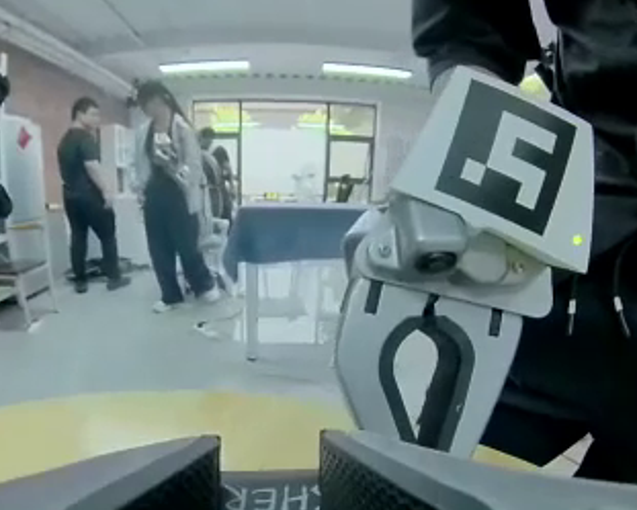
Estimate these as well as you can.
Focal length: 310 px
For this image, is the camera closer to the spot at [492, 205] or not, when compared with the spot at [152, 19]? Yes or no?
Yes.
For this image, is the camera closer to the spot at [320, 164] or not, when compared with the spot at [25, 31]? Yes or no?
No.
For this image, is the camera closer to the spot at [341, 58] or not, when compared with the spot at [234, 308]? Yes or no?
No.
